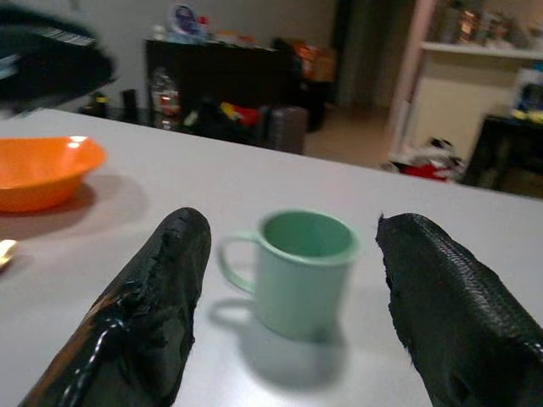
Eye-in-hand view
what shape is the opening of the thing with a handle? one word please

round

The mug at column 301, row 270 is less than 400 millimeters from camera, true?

Yes.

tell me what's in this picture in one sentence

a pale green mug sits on a white table between two black gripper fingers, with an orange bowl off to the left and a cluttered room behind.

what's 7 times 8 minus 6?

7 times 8 minus 6 is 50.

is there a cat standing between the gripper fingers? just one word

no

